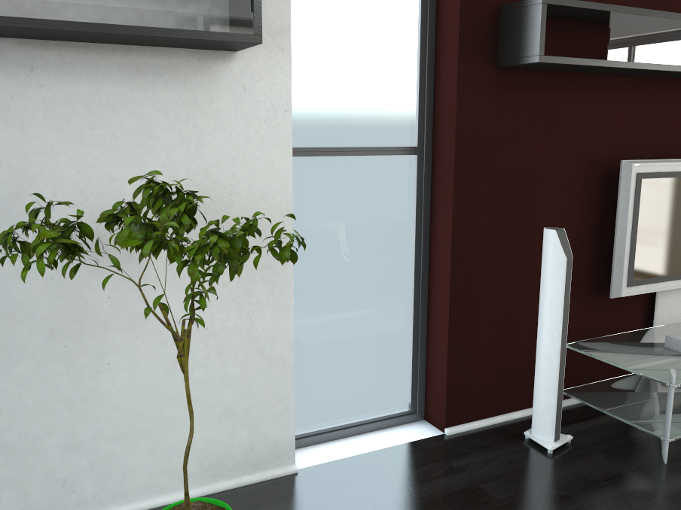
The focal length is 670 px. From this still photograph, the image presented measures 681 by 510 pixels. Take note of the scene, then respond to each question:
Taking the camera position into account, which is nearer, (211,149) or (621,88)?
(211,149)

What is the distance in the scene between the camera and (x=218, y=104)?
2830 mm

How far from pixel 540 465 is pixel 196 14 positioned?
263 centimetres

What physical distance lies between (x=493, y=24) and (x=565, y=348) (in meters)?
1.71

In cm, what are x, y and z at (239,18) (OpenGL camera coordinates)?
(-38, 89, -251)

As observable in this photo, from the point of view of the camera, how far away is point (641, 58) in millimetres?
3507

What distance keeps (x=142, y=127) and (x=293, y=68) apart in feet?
2.75

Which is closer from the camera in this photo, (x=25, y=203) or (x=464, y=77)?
(x=25, y=203)

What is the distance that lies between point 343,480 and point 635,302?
2.28 m

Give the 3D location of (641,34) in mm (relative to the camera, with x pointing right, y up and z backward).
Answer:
(1569, 1152, -3479)

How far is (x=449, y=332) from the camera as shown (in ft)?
11.8

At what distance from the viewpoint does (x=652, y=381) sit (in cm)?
411

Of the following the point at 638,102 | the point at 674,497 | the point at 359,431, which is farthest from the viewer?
the point at 638,102

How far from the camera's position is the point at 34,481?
2.74 metres

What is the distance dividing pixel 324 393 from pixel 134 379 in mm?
1078

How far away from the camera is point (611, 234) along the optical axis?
405cm

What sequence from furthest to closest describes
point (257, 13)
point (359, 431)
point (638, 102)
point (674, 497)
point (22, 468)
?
point (638, 102)
point (359, 431)
point (674, 497)
point (22, 468)
point (257, 13)

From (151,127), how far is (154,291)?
68 centimetres

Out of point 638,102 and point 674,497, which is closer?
point 674,497

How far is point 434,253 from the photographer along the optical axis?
3657mm

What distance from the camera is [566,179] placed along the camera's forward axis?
3.80 metres

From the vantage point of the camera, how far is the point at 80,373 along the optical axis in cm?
276

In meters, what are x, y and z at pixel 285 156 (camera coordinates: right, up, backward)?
(-0.25, 0.44, -3.01)
